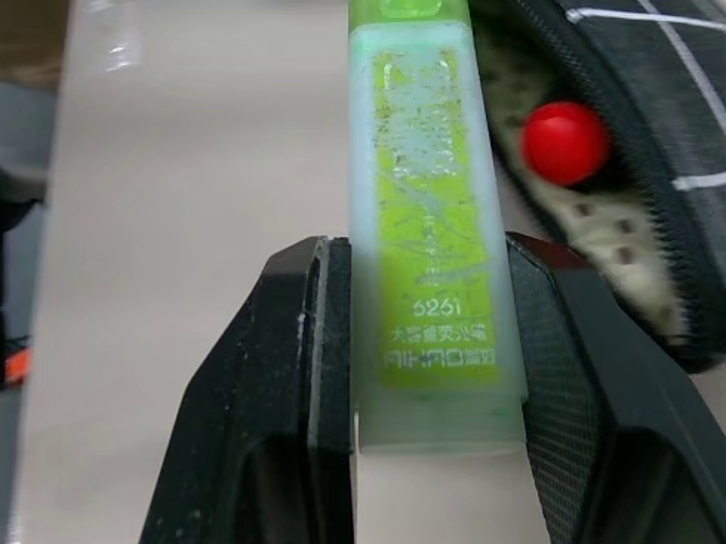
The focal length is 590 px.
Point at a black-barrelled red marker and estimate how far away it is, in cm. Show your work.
Pixel: (565, 144)
Edge pixels: (539, 105), (588, 178)
Apparent span = √((588 - 539)² + (178 - 105)²) = 88 px
Real span ≈ 2.3 cm
Distance from the camera = focal length × real span / apparent span = 590 × 2.3 / 88 = 15.4 cm
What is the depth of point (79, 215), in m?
0.213
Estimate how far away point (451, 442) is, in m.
0.077
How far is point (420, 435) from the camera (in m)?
0.078
